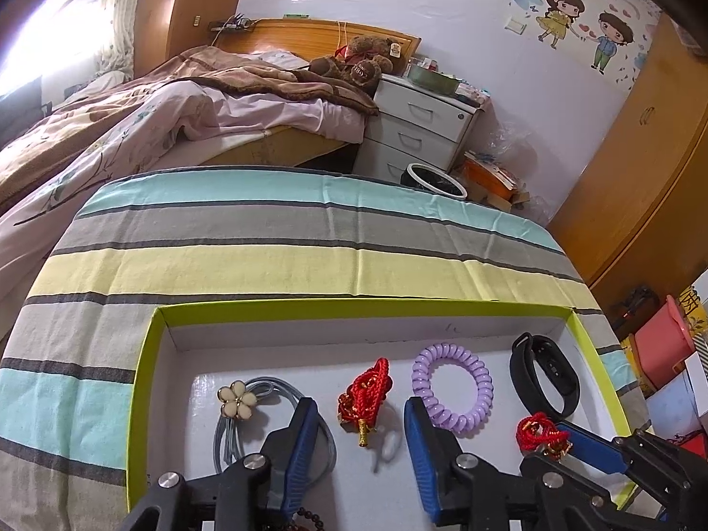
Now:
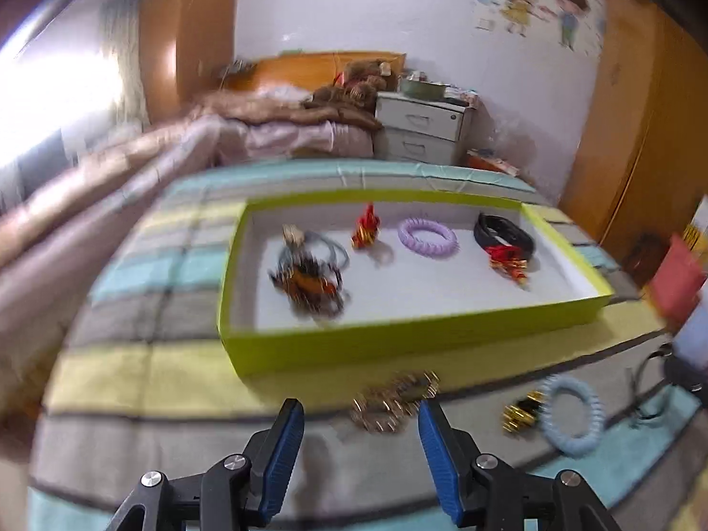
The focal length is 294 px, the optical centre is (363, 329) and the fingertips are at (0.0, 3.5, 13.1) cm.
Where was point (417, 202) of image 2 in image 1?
[445, 316]
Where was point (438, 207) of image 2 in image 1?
[470, 321]
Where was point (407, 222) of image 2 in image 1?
[428, 353]
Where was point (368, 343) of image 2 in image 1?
out of view
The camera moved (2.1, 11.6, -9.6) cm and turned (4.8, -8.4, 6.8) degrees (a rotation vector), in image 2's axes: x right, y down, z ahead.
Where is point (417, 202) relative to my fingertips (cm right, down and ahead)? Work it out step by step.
Same point in image 1: (445, 316)
Lens distortion: too large to triangulate
Estimated depth ≈ 25.2 cm
Right of the camera ≈ 5.0 cm
Down from the camera ≈ -11.9 cm
Offset = (right, down, depth) - fingertips = (5.0, -11.9, 25.2) - (0.0, 3.5, 13.1) = (5.0, -15.4, 12.1) cm
Would closing now pinch that exact spot? no
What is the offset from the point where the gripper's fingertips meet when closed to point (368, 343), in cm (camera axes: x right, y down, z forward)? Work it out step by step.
Same point in image 1: out of view, so can't triangulate
Estimated depth ≈ 14.4 cm
Right of the camera = (x - centre x) · depth / focal length = (368 - 363) · 14.4 / 294 = 0.2 cm
Down from the camera = (y - centre y) · depth / focal length = (343 - 329) · 14.4 / 294 = 0.7 cm
Offset = (right, down, depth) - fingertips = (0.2, 0.7, 14.4) - (0.0, 3.5, 13.1) = (0.2, -2.8, 1.3) cm
Would closing now pinch that exact spot? no
